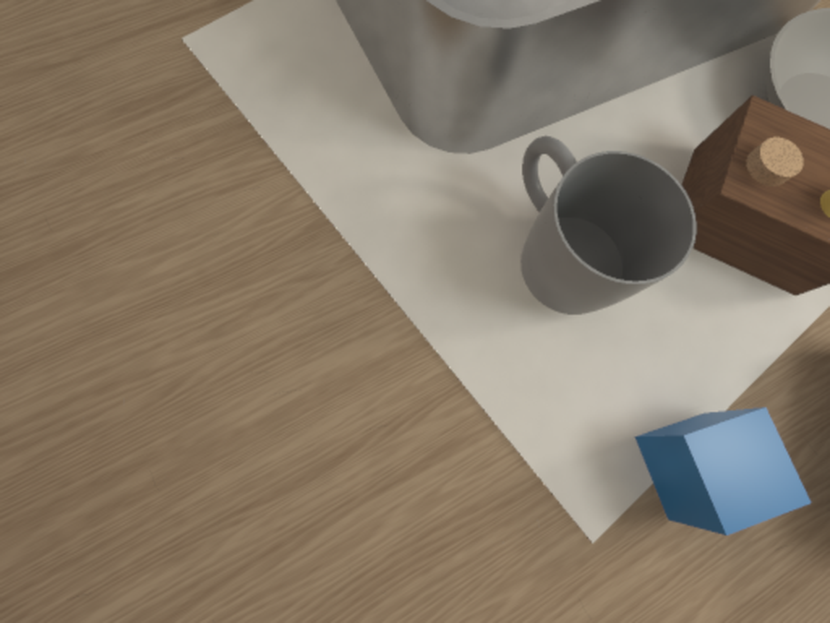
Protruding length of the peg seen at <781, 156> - 0.4 inches
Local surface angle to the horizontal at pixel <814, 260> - 90°
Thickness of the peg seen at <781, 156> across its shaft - 1.0 inches
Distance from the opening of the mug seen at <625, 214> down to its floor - 2.7 inches
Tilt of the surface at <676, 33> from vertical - 0°
